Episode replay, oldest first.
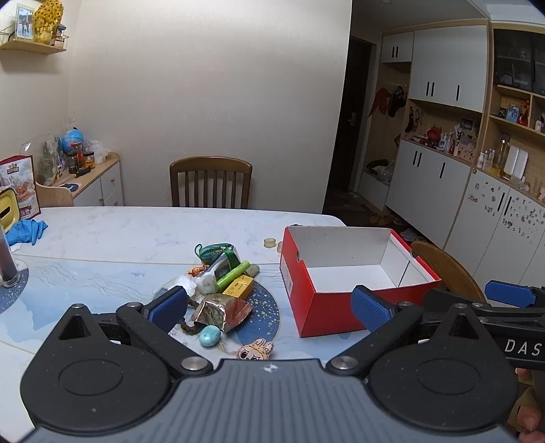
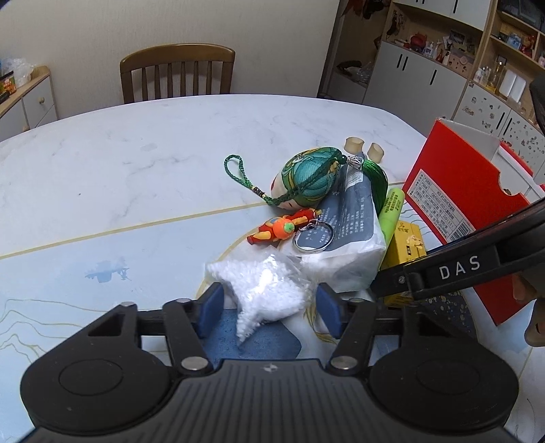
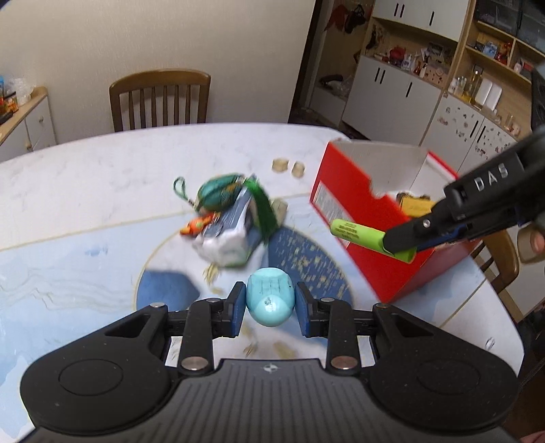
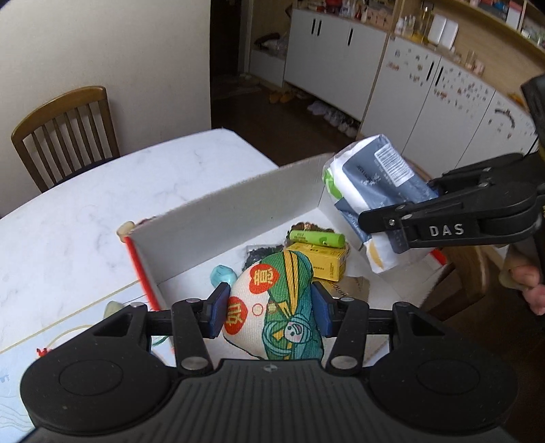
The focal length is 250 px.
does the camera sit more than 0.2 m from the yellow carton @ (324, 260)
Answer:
yes
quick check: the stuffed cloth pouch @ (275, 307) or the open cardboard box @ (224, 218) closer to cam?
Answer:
the stuffed cloth pouch
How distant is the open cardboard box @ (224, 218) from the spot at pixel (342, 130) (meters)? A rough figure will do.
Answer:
2.04 m
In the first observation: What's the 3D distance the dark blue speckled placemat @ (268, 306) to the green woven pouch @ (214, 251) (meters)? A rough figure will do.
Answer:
0.15 m
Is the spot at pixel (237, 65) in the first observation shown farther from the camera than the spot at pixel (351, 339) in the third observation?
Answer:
yes
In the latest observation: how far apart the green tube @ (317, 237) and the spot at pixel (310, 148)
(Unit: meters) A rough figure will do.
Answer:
1.68 m
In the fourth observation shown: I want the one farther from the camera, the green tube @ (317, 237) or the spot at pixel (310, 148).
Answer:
the spot at pixel (310, 148)
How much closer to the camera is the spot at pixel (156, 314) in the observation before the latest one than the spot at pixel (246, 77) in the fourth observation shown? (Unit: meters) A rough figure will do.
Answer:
2.49 m
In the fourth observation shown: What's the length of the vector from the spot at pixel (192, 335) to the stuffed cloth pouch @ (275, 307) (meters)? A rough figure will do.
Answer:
0.05 m
